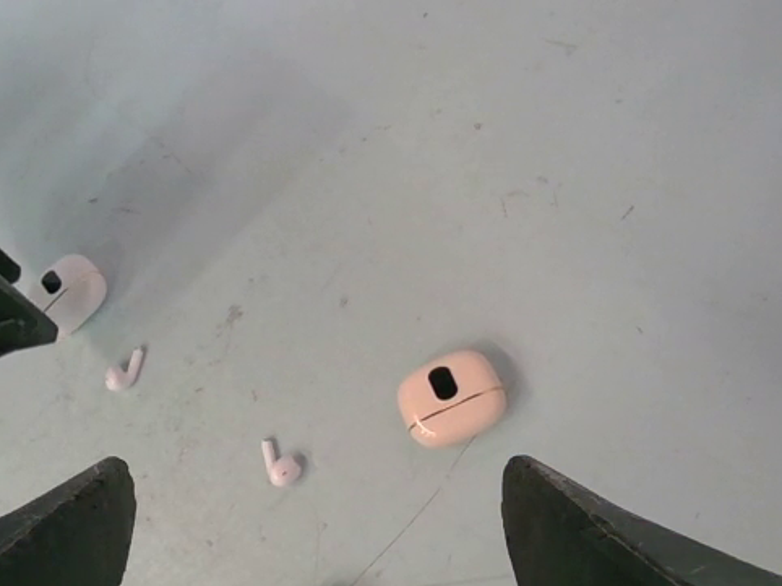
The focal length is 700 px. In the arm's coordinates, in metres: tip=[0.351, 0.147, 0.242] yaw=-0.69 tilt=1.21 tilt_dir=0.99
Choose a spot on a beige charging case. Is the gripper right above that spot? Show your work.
Beige charging case: at (451, 400)
Spot straight below the gripper: (448, 553)
Offset right in the picture ≈ 0.009 m
Offset up in the picture ≈ 0.075 m
Picture right, in the arm's axes = (cos(yaw), sin(yaw)) = (cos(-0.69), sin(-0.69)) = (0.771, -0.637)
Picture up, in the arm's axes = (-sin(yaw), cos(yaw)) = (0.637, 0.771)
Move = offset right · picture right + offset up · picture up = 0.009 · (0.771, -0.637) + 0.075 · (0.637, 0.771) = (0.055, 0.052) m
Target = tip + move = (0.351, 0.147) + (0.055, 0.052) = (0.406, 0.199) m
Distance to move = √(0.055² + 0.052²) = 0.076 m
Lined up (within 0.02 m)? 0.076 ≥ 0.02, so no
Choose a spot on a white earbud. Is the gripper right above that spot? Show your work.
White earbud: at (284, 469)
Spot straight below the gripper: (448, 553)
Offset right in the picture ≈ -0.086 m
Offset up in the picture ≈ 0.048 m
Picture right, in the arm's axes = (cos(yaw), sin(yaw)) = (cos(-0.69), sin(-0.69)) = (0.771, -0.637)
Picture up, in the arm's axes = (-sin(yaw), cos(yaw)) = (0.637, 0.771)
Move = offset right · picture right + offset up · picture up = -0.086 · (0.771, -0.637) + 0.048 · (0.637, 0.771) = (-0.036, 0.092) m
Target = tip + move = (0.351, 0.147) + (-0.036, 0.092) = (0.315, 0.239) m
Distance to move = √((-0.036)² + 0.092²) = 0.099 m
Lined up (within 0.02 m)? 0.099 ≥ 0.02, so no
